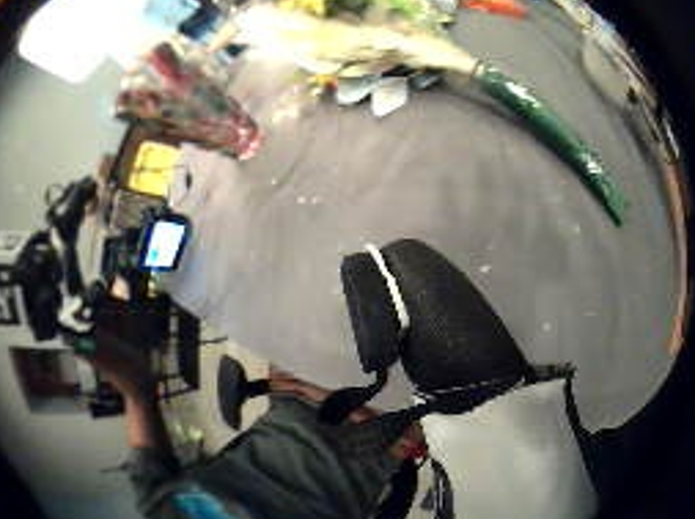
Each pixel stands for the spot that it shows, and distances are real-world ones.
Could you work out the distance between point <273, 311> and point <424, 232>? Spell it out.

nineteen centimetres

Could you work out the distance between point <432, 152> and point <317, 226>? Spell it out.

fourteen centimetres

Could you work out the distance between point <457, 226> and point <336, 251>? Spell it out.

twelve centimetres

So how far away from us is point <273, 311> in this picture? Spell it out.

twenty-five centimetres

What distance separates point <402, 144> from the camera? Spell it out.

twenty centimetres

